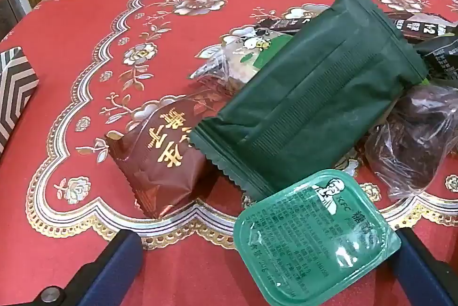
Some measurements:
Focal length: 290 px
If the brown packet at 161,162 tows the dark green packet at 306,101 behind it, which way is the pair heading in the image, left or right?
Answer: left
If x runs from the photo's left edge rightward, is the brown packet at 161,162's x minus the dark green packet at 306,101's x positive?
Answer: no
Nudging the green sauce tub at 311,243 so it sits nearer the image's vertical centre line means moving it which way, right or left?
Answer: left
